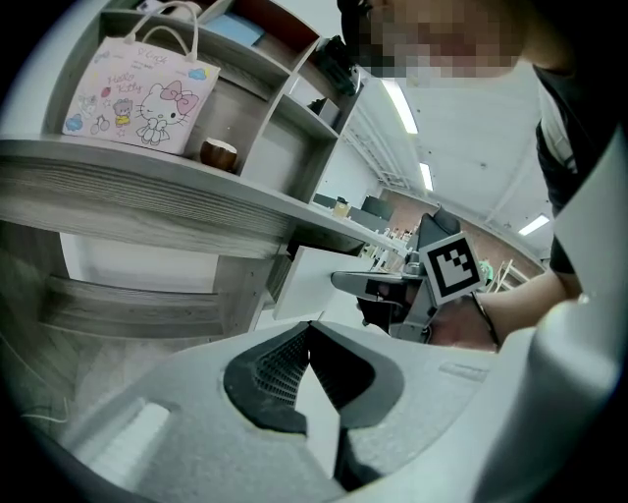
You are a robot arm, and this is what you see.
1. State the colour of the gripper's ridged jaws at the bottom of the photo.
The gripper's jaws are black.
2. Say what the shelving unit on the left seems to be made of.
It seems to be made of wood or wood-look board.
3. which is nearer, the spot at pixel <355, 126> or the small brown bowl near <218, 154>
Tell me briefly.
The small brown bowl near <218, 154>, I think.
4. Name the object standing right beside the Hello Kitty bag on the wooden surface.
a small brown bowl or cup
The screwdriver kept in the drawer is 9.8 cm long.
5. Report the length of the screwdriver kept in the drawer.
The screwdriver is 9.8 cm long.
